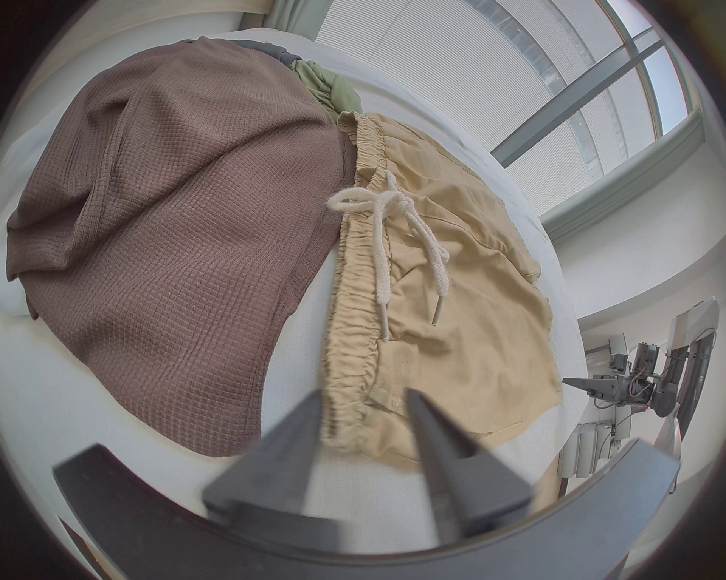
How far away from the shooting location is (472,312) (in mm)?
191

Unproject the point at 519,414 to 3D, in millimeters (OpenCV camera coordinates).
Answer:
(191, 151, 174)

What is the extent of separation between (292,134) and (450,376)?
8.81 inches

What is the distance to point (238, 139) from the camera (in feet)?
0.277

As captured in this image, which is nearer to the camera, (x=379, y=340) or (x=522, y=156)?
(x=379, y=340)

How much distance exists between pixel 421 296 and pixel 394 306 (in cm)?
2.5

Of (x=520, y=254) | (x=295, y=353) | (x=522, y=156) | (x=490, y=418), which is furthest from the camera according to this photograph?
(x=522, y=156)

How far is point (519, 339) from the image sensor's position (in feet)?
0.762

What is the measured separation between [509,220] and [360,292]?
50.1 centimetres

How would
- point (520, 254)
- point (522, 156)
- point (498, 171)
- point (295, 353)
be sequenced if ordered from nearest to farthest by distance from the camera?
point (295, 353), point (520, 254), point (498, 171), point (522, 156)

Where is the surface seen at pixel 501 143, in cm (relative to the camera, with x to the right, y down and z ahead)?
(96.0, -102.6, 97.8)

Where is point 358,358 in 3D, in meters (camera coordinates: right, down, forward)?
(-0.002, 0.035, 0.097)

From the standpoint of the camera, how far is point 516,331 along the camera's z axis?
0.235m

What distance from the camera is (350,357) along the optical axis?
0.314 feet

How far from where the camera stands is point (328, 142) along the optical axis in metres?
0.139

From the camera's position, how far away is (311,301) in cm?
11.6

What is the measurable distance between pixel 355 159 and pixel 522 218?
673 millimetres

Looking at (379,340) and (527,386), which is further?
(527,386)

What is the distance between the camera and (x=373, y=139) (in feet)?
0.528

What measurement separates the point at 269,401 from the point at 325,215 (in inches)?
4.82

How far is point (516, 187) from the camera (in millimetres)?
910

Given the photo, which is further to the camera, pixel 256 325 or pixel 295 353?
pixel 295 353

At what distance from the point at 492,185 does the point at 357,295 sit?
1.972 ft
